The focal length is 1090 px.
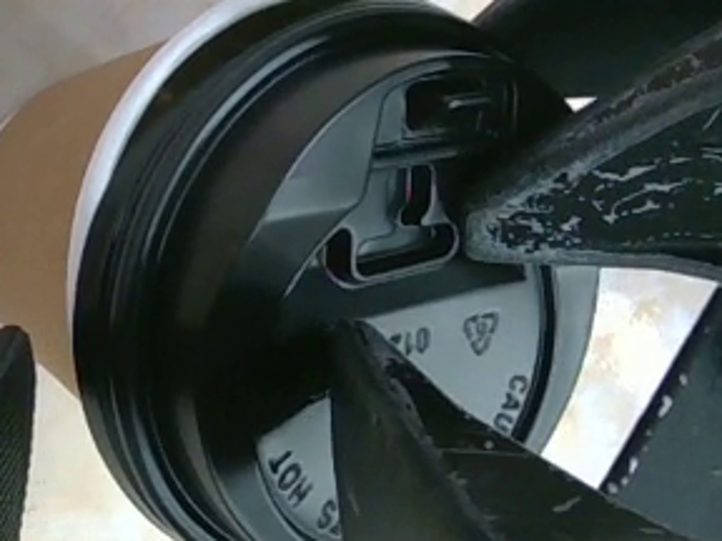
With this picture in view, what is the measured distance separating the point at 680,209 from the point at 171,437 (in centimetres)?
7.6

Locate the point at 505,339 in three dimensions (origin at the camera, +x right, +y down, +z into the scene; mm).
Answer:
(21, 10, 173)

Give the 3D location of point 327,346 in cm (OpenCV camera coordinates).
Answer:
(-0.5, 1.0, 14.7)

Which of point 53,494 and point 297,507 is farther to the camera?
point 53,494

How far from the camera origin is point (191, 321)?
13.7cm

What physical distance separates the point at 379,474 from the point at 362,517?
0.014 meters

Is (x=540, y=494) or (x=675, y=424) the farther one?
(x=675, y=424)

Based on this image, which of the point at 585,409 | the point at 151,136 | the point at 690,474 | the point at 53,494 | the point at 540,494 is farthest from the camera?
the point at 690,474

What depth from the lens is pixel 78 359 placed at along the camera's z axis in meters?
0.144

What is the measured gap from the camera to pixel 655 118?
14.1 centimetres

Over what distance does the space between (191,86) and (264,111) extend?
1.2 centimetres

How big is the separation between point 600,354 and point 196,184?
9.45 inches

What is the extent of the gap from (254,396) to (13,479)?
1.30 inches

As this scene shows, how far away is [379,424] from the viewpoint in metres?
0.113

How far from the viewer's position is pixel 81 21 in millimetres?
232

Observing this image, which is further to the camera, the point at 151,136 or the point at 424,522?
the point at 151,136

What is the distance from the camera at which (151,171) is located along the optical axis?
0.462ft

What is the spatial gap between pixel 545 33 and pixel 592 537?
0.112 metres

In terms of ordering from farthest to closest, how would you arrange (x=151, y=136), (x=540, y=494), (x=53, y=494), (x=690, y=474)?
(x=690, y=474) → (x=53, y=494) → (x=151, y=136) → (x=540, y=494)

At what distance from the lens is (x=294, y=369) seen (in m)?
0.147

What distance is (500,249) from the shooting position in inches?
6.28

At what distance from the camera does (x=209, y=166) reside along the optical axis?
142 mm

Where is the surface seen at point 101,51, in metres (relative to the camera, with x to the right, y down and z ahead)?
(-0.059, -0.049, 0.236)
